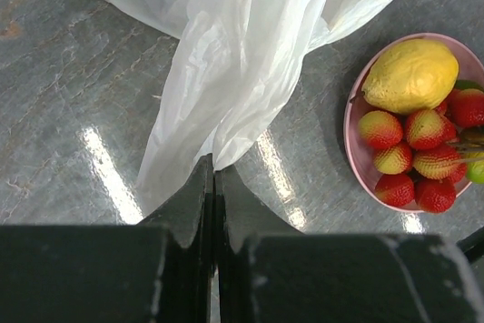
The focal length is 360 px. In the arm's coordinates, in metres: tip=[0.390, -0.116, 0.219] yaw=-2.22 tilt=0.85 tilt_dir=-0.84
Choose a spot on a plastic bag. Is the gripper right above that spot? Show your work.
Plastic bag: pixel (232, 53)
Going straight down, the gripper lands at: (174, 125)
Offset right in the picture ≈ 0.008 m
Offset up in the picture ≈ 0.045 m
Picture right, in the arm's axes = (cos(yaw), sin(yaw)) = (cos(-2.22), sin(-2.22)) = (-0.605, -0.797)
Picture up, in the arm's axes = (-sin(yaw), cos(yaw)) = (0.797, -0.605)
Move = offset right × picture right + offset up × picture up = 0.008 × (-0.605, -0.797) + 0.045 × (0.797, -0.605) = (0.031, -0.034) m
Goal = tip + move = (0.390, -0.116) + (0.031, -0.034) = (0.421, -0.150) m
Length of the move = √(0.031² + (-0.034)²) = 0.046 m
Lined up (within 0.02 m)? 0.046 ≥ 0.02, so no
